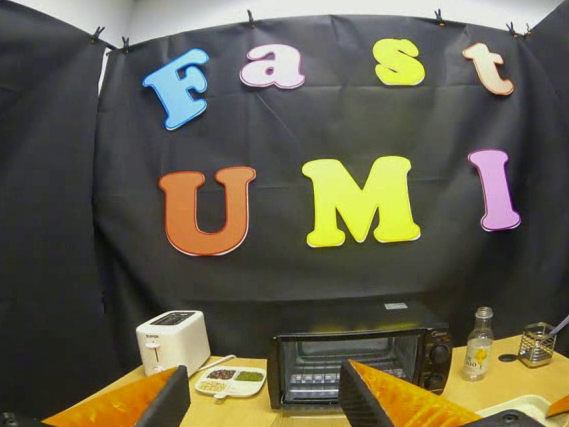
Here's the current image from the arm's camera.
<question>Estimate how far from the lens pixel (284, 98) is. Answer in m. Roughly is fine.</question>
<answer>Approximately 0.99 metres.</answer>
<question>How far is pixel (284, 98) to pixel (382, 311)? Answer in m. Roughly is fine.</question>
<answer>Approximately 0.78 metres.</answer>
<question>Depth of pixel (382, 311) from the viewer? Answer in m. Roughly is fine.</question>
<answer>Approximately 0.61 metres.</answer>
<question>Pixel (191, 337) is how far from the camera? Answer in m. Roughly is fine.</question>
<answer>Approximately 0.69 metres.</answer>
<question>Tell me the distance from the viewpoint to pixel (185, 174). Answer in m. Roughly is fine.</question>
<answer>Approximately 0.96 metres.</answer>
